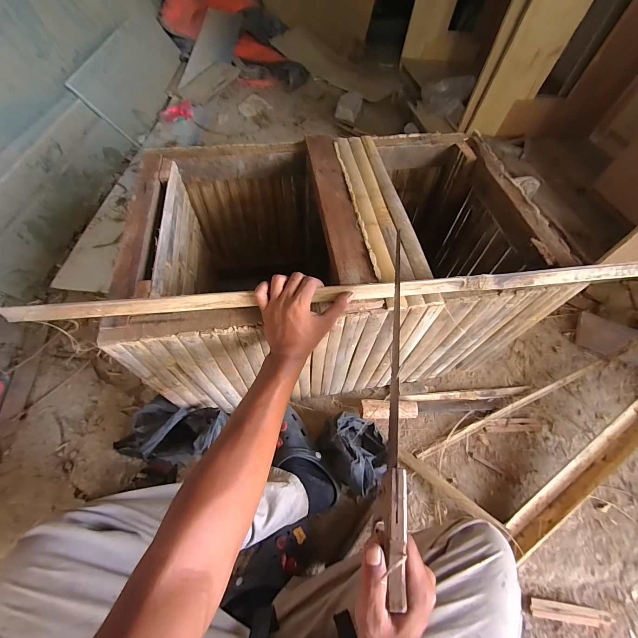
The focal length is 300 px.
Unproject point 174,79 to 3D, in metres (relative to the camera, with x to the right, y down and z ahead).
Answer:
(-0.770, -1.278, 1.629)

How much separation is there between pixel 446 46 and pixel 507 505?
269.5cm

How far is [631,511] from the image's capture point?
708mm

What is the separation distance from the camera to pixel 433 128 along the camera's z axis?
1.603 meters

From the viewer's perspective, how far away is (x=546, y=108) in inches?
53.82

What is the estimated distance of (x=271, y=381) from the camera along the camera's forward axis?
0.382 metres

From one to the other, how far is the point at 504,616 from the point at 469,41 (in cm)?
281.4

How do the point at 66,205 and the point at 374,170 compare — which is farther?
the point at 66,205

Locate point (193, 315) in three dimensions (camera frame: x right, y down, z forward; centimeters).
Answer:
(-18.4, -0.6, 44.7)

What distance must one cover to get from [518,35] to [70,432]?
2.005 m

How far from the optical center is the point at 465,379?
87.2 cm

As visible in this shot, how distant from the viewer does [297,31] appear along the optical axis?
1.981 metres

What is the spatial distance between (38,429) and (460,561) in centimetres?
94.3

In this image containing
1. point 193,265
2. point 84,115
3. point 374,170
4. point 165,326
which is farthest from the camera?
point 84,115

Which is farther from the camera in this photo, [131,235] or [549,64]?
[549,64]

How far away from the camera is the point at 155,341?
435 millimetres

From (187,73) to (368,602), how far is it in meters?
2.273

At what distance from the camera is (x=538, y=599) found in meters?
0.641

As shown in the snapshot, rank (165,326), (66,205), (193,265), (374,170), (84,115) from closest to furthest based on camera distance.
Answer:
(165,326)
(374,170)
(193,265)
(66,205)
(84,115)

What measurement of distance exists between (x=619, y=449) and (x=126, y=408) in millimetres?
1200

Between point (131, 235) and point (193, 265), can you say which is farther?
point (193, 265)

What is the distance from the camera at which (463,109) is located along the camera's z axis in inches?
57.60

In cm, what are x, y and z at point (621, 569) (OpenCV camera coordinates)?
(65.6, 54.3, 66.0)
